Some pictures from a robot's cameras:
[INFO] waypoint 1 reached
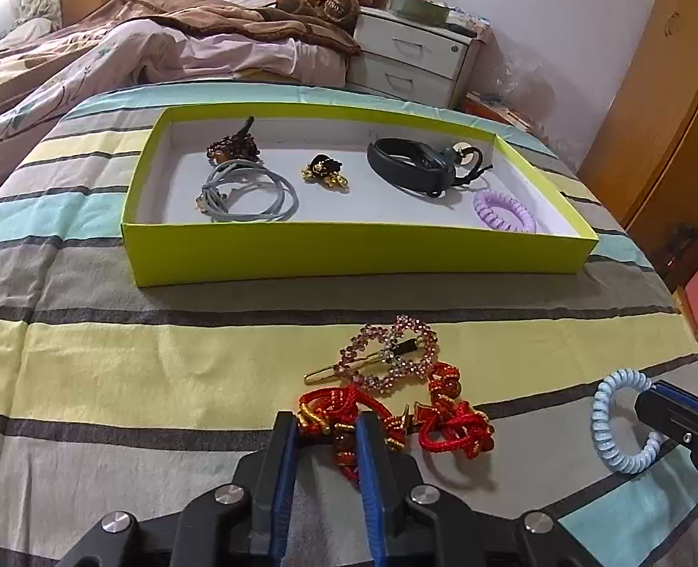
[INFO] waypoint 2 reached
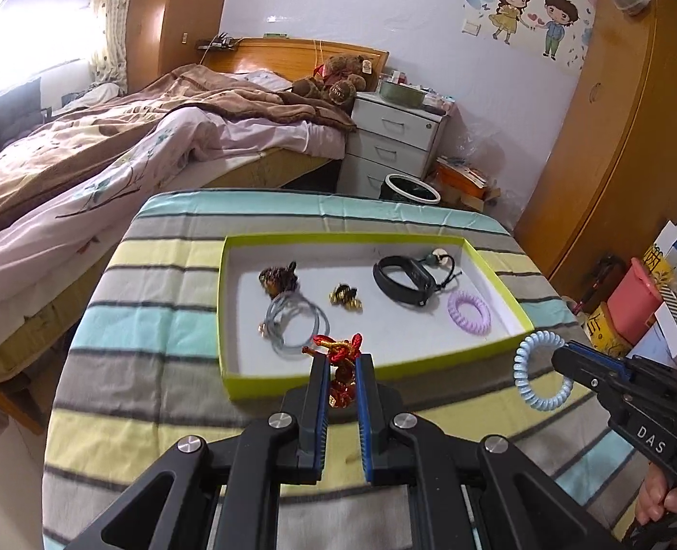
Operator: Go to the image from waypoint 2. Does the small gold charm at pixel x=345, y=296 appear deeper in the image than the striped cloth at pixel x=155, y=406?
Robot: yes
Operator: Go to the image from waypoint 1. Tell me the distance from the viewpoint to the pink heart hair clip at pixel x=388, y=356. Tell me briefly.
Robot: 0.145 metres or so.
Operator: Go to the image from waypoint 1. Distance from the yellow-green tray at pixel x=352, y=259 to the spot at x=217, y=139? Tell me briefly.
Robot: roughly 0.157 metres
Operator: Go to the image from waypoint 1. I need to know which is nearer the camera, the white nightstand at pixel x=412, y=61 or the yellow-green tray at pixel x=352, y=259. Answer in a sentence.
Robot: The yellow-green tray is nearer.
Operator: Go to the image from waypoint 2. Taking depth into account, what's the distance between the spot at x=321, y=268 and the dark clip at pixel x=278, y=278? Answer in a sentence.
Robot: They're about 0.058 metres apart.
